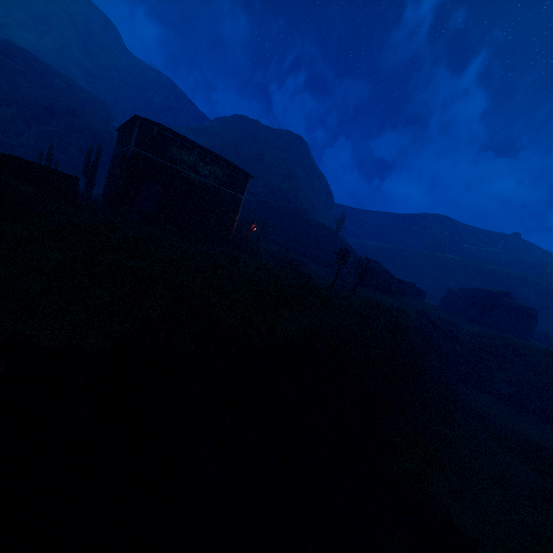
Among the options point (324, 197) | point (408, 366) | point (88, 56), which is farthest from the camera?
point (88, 56)

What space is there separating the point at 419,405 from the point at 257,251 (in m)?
18.7

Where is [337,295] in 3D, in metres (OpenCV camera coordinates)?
(4.28, 1.37, 19.44)

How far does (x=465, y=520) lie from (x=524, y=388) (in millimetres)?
20587

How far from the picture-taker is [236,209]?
26.2m

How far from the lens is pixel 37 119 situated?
38.7 meters

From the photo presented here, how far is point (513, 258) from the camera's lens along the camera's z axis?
71500mm

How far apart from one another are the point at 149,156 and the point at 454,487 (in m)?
26.1

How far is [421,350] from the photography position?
19.2 metres

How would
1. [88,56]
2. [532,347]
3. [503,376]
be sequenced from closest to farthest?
[503,376]
[532,347]
[88,56]

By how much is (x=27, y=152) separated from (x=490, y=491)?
178ft

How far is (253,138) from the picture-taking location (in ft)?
200

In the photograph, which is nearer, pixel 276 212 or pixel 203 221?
pixel 203 221

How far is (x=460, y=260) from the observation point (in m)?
61.2

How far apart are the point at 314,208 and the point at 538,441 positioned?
156 ft

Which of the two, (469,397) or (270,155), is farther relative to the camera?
(270,155)

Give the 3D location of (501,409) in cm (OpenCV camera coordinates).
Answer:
(1852, 1091, 2275)

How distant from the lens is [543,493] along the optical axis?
12.5m

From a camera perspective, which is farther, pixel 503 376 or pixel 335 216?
pixel 335 216

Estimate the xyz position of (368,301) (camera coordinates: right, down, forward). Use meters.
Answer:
(7.15, 1.91, 21.47)

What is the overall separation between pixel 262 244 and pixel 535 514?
30.9 meters

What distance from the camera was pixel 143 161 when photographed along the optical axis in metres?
20.5

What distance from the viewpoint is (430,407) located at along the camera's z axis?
619 inches
